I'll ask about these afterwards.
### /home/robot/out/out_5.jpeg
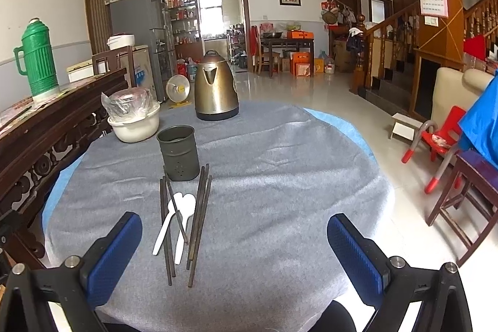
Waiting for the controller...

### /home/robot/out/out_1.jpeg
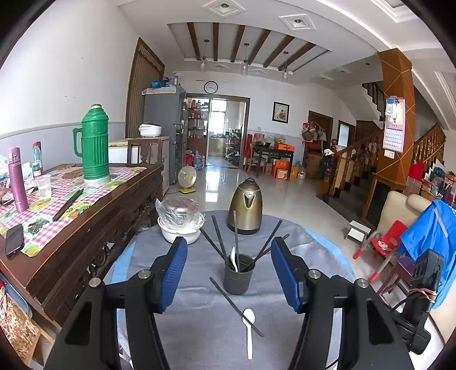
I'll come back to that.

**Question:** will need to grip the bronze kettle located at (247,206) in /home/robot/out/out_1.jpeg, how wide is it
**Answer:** 13.5 cm

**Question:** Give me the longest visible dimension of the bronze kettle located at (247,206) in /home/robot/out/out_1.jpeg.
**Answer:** 23.7 cm

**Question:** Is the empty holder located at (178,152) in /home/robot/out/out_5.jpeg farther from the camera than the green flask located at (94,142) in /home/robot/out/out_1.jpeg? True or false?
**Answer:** false

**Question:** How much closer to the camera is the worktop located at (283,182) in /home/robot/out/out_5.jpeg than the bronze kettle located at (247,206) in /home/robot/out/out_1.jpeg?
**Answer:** 32.2 cm

